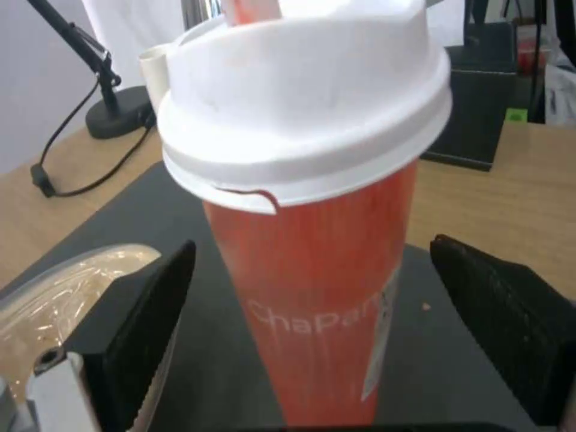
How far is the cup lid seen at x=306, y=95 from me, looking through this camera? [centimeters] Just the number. 6
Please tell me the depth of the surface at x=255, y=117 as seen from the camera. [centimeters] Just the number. 6
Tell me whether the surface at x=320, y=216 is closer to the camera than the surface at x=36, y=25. yes
